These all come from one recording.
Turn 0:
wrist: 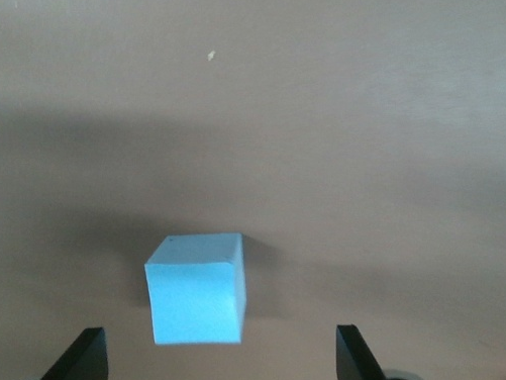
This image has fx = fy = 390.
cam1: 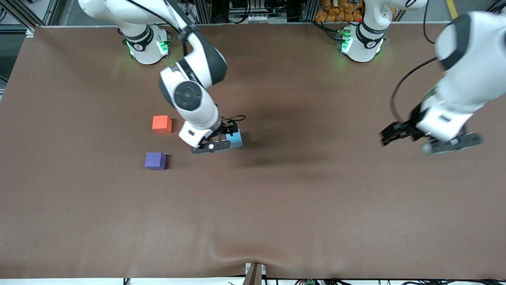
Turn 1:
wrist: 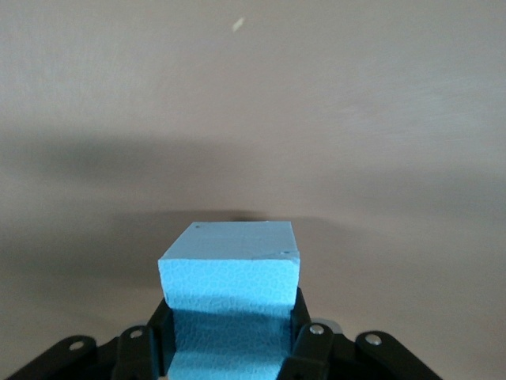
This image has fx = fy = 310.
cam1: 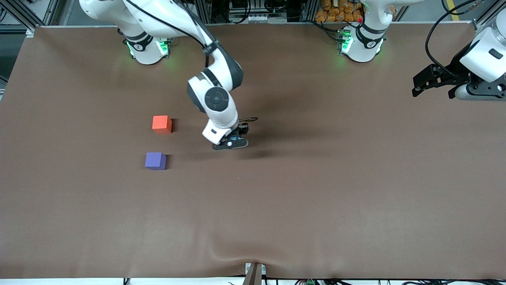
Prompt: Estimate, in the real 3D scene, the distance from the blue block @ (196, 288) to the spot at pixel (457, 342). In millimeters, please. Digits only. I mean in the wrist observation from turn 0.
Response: 222

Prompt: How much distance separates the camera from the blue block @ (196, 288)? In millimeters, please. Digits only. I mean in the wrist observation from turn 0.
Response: 242

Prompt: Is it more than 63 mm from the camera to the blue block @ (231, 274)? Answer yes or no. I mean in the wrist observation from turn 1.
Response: yes

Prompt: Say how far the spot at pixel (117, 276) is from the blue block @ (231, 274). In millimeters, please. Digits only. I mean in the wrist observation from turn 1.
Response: 144

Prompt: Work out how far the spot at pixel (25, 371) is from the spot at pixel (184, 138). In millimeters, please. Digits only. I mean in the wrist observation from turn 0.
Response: 253

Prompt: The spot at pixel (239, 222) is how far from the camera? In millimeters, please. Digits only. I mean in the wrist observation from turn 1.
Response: 181

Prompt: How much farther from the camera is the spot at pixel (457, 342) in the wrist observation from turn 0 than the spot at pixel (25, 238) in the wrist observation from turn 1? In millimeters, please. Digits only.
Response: 87

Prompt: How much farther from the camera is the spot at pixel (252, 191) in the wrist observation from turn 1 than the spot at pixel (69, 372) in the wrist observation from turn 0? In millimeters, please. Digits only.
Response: 101

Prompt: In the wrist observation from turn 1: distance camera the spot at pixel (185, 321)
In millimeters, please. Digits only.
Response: 138

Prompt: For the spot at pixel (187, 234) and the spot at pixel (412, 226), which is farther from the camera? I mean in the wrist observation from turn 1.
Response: spot at pixel (412, 226)

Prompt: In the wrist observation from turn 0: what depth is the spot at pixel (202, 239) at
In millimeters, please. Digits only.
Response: 290

